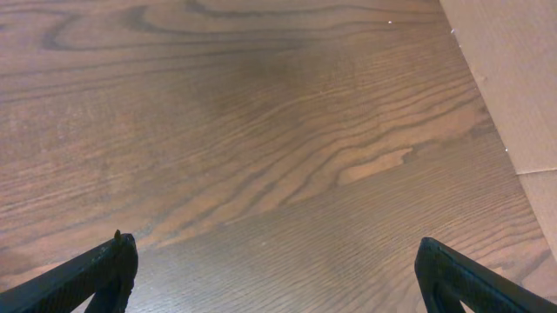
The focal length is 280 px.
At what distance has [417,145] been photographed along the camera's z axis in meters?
0.395

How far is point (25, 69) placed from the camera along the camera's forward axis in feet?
1.011

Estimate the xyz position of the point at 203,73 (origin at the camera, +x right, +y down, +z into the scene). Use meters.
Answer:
(-0.090, -0.102, 0.351)

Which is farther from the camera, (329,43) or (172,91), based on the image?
(329,43)

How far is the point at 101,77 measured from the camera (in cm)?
32.4

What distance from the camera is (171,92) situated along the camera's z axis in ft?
1.108

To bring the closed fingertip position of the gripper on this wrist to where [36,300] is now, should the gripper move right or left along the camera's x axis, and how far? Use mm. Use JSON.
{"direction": "left", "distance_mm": 49}

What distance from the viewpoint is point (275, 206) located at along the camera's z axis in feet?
1.097

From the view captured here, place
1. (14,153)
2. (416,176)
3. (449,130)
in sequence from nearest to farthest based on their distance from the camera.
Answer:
(14,153), (416,176), (449,130)

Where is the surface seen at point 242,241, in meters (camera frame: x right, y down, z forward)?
(-0.038, 0.097, 0.319)

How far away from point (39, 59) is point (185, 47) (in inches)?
6.27

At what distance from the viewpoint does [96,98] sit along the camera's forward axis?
31.8 centimetres

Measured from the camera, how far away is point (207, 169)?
327mm

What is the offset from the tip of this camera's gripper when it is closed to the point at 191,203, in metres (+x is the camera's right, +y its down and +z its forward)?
(-0.094, 0.020, 0.221)

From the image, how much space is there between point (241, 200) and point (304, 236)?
8.6 cm

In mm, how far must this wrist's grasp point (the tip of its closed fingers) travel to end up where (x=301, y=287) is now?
256

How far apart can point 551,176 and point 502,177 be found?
5.2 centimetres

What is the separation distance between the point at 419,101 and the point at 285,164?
0.228 metres

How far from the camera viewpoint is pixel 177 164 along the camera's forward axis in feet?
1.055

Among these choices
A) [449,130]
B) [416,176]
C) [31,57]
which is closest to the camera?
[31,57]

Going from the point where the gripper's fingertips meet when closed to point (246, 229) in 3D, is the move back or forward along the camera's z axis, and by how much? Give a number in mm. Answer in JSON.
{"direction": "forward", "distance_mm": 228}

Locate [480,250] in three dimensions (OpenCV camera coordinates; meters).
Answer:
(0.280, 0.131, 0.381)

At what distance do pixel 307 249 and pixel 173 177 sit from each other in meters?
0.175

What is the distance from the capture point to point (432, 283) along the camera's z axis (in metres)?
0.086

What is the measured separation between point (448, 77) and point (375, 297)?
34.1 centimetres

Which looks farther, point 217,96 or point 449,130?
point 449,130

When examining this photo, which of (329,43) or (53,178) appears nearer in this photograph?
(53,178)
